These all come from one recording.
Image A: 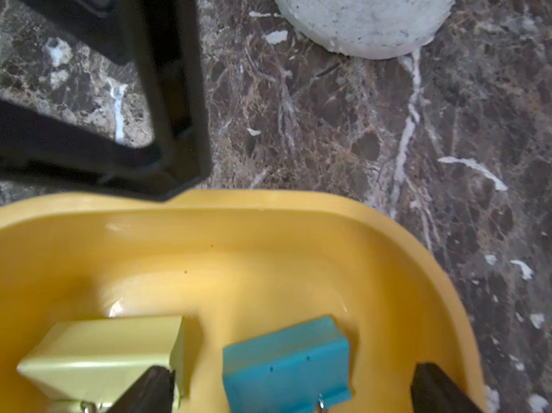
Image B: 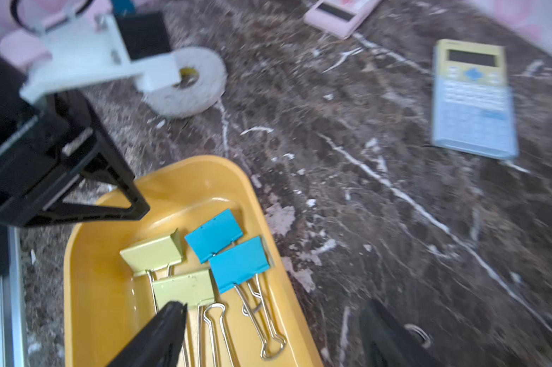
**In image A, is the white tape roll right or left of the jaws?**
right

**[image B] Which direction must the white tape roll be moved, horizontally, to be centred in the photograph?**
right

